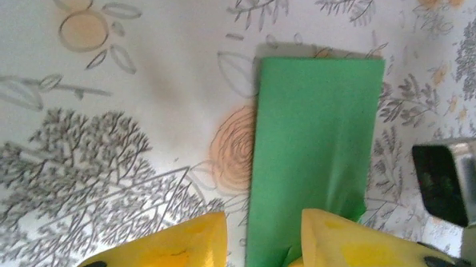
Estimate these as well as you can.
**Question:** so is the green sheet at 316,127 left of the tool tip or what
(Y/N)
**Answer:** N

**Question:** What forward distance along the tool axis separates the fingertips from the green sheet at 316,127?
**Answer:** 7.1 cm

